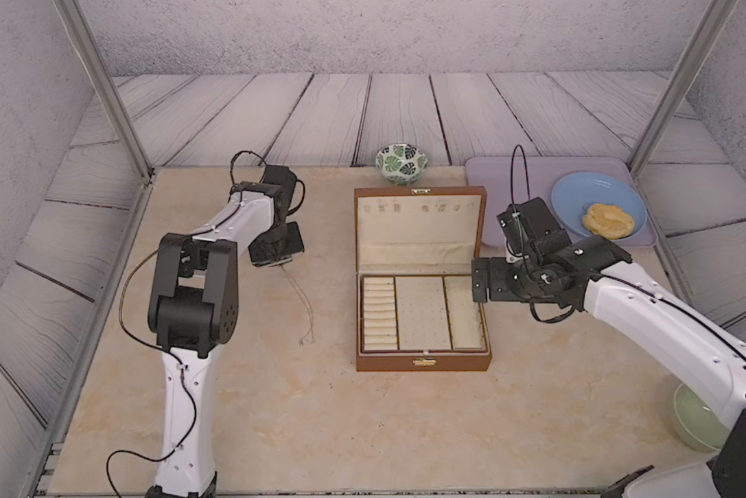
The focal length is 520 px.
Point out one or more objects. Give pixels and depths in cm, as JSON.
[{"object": "blue plate", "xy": [571, 199], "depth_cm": 113.1}]
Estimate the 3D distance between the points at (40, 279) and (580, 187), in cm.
109.5
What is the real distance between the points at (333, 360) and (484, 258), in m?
0.342
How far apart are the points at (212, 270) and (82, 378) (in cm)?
49.9
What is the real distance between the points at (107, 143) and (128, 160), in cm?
9.3
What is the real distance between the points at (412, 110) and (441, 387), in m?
0.582
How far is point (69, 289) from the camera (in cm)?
96.0
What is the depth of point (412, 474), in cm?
80.7
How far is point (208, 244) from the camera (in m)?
0.640
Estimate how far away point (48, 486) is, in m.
0.807
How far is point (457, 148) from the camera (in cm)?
122.6
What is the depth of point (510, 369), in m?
0.914
